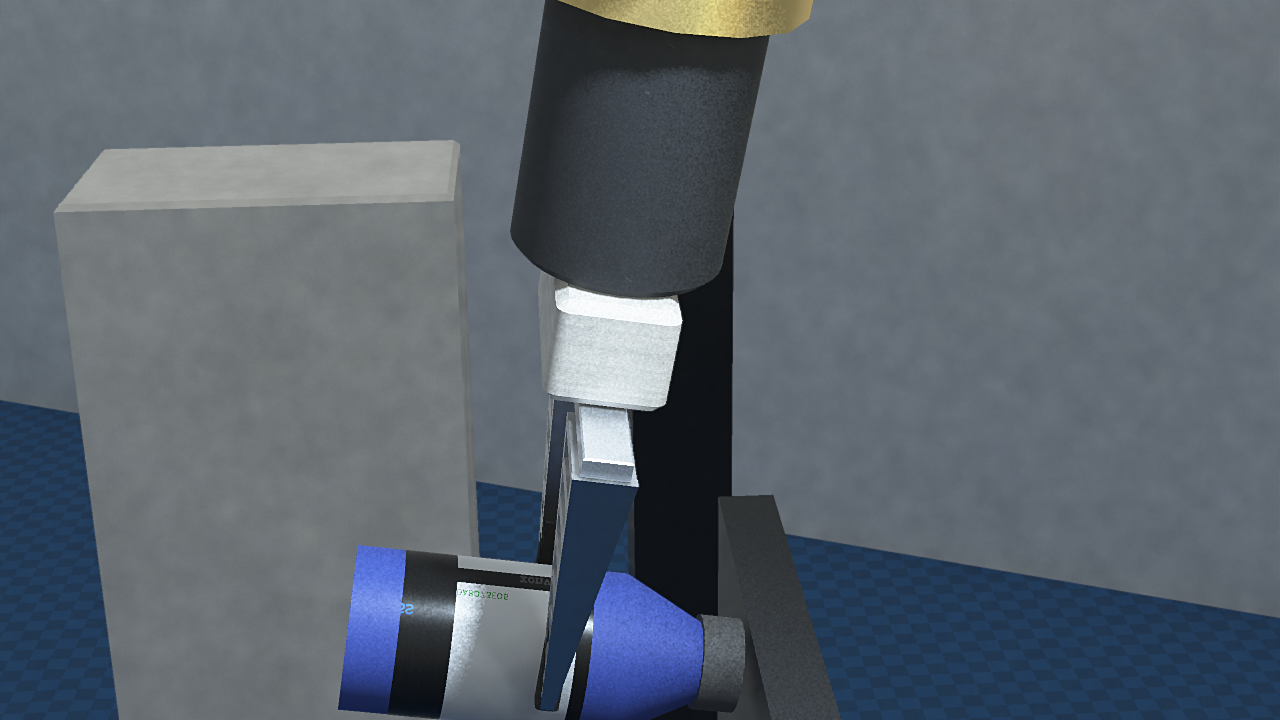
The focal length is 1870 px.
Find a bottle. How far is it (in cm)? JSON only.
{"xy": [495, 639], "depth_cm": 56.1}
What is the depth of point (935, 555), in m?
2.603
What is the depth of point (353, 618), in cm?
55.6
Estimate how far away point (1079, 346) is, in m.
2.419
